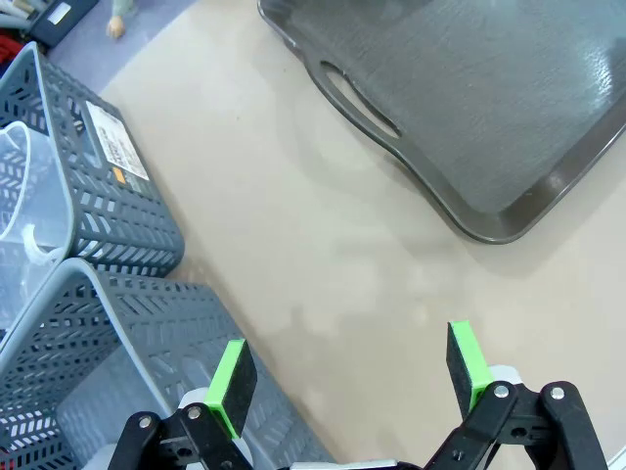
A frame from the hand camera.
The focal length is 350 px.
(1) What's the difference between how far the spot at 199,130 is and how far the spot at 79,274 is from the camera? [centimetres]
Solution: 13.3
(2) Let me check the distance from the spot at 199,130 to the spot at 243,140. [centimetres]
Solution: 4.6
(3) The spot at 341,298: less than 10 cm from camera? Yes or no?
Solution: No.
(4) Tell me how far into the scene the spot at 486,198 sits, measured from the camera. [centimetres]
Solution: 22.5
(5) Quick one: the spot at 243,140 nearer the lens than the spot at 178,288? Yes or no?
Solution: No.
